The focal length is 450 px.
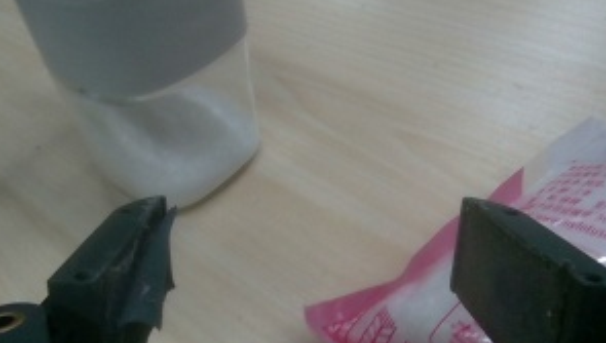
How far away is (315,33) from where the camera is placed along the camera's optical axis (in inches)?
12.66

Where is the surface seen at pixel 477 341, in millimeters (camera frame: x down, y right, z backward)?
(48, 48, -126)

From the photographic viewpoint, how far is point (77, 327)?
6.3 cm

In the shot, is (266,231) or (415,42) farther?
(415,42)

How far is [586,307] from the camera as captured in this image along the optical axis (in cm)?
6.6

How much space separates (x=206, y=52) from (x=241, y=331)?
0.106m

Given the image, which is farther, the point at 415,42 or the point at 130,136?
the point at 415,42

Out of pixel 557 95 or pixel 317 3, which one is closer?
pixel 557 95

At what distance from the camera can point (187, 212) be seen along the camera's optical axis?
20.9 cm

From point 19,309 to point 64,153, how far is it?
20.3cm

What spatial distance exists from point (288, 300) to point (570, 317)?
4.78 inches

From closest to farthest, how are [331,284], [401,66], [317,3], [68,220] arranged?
[331,284]
[68,220]
[401,66]
[317,3]

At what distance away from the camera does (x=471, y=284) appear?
3.61 inches

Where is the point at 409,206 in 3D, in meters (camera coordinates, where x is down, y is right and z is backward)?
(0.016, 0.049, -0.209)

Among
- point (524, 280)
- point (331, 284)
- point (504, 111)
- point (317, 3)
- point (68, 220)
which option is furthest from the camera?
point (317, 3)

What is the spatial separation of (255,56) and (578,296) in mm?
267

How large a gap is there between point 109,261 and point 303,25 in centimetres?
29.2

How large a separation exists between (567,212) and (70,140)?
242mm

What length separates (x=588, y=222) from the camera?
134 mm

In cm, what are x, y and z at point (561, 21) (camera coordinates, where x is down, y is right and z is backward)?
(-10.2, 17.6, -32.2)

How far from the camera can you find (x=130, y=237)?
77 mm

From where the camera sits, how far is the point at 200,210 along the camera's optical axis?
210mm

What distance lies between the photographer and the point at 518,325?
0.254 feet
